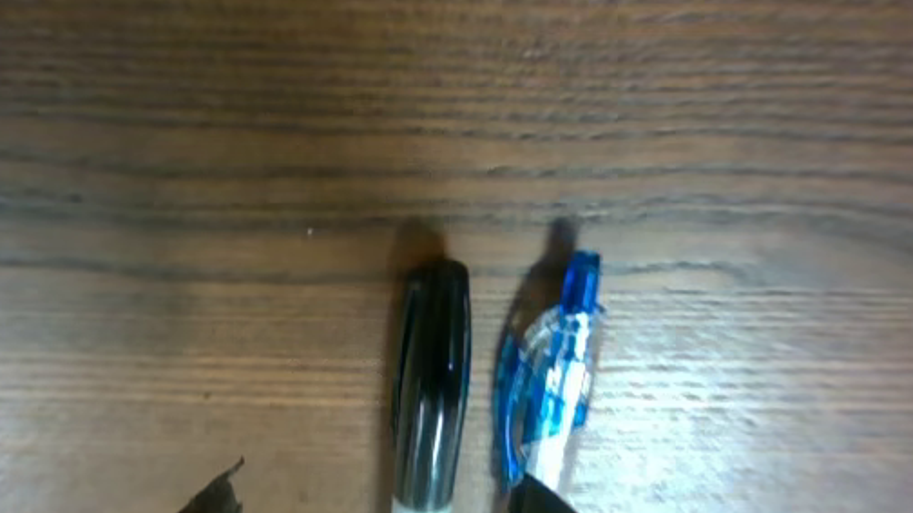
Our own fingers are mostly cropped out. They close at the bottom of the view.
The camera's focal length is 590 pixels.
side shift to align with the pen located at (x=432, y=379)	Right 1.0 centimetres
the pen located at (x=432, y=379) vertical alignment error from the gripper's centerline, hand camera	Up 1.1 centimetres
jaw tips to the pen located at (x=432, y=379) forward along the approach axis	2.1 centimetres
